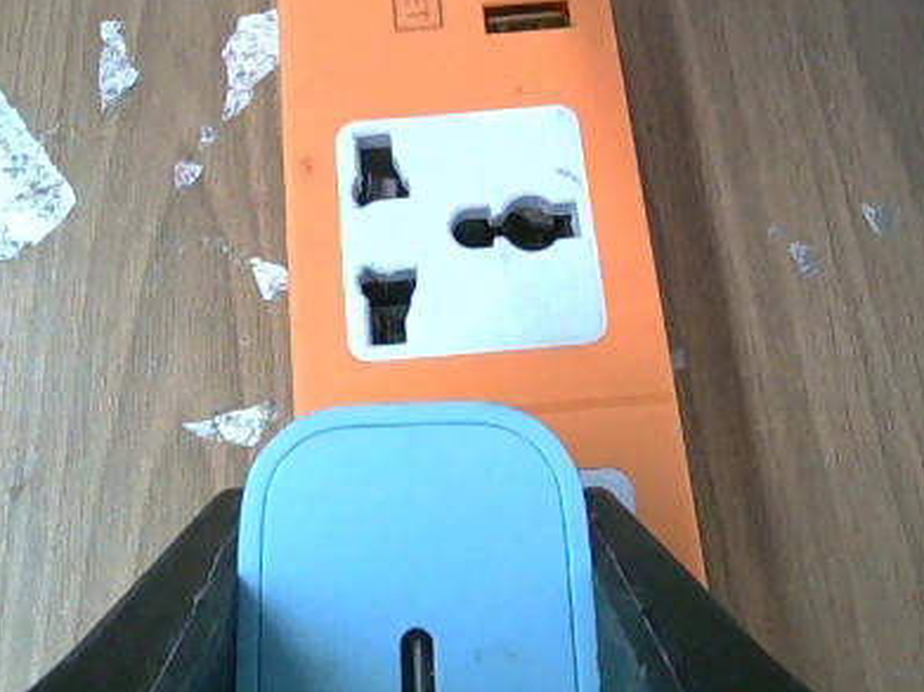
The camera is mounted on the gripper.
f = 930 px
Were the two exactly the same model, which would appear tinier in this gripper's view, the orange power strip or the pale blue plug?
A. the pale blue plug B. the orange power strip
B
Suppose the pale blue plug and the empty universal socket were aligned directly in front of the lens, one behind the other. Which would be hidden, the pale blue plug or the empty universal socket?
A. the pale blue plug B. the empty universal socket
B
